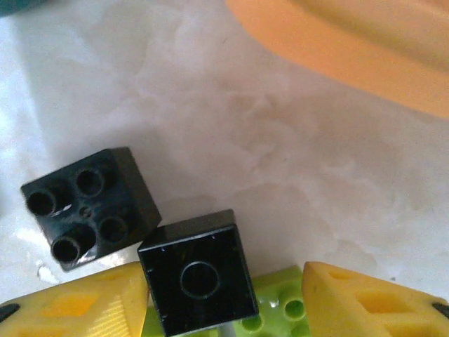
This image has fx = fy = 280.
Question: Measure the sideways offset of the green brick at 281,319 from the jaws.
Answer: Approximately 2 cm to the right.

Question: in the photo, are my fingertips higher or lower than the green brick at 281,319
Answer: The fingertips are higher in the photo.

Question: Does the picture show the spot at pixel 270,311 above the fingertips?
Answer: No.

